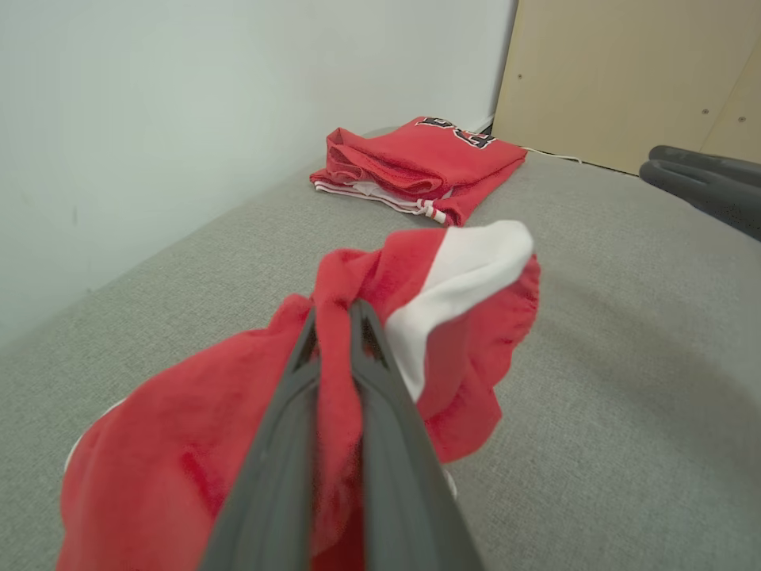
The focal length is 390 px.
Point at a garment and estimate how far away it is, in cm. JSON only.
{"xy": [431, 167], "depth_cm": 38.1}
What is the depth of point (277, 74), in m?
0.546
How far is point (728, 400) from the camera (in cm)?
22.1
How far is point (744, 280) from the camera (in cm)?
30.2
